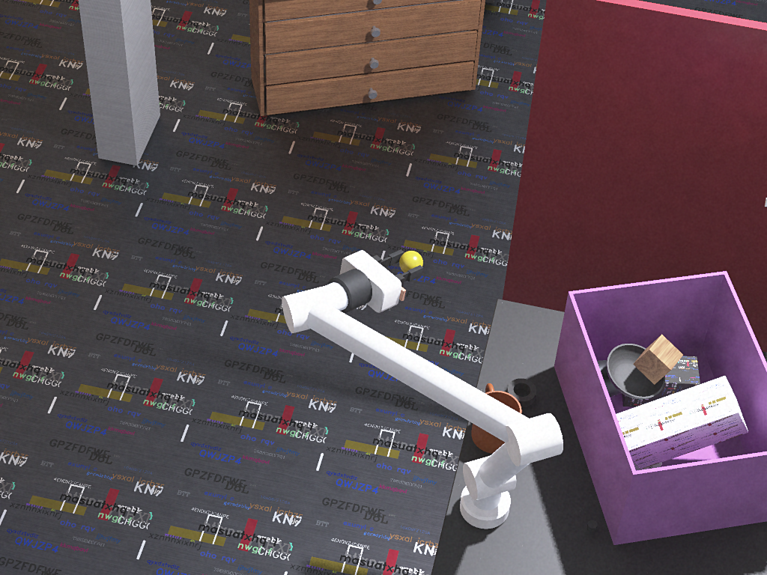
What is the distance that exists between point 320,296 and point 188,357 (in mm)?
1445

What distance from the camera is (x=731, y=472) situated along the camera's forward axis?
2.805 metres

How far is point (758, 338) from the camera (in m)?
3.658

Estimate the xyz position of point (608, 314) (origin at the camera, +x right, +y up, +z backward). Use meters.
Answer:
(0.414, -0.049, -3.064)

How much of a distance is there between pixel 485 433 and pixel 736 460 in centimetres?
45.9

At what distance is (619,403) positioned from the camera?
10.214 feet

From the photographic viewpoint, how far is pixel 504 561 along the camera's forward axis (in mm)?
2886

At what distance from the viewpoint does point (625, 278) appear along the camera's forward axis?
11.845ft

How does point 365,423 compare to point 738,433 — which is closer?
point 738,433

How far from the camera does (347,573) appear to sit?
384.3 centimetres

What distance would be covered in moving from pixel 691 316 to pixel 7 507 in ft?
5.669

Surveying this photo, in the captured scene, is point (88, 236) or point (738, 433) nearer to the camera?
point (738, 433)

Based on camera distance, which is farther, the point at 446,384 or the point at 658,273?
the point at 658,273

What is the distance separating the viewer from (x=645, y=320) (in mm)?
3103

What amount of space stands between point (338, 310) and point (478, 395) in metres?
0.359

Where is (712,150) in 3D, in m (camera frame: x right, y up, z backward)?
(0.647, 0.269, -3.278)

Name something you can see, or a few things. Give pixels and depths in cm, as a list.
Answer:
- ball (410, 260): 299.3 cm
- bowl (630, 373): 298.3 cm

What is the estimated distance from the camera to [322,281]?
441.1 cm
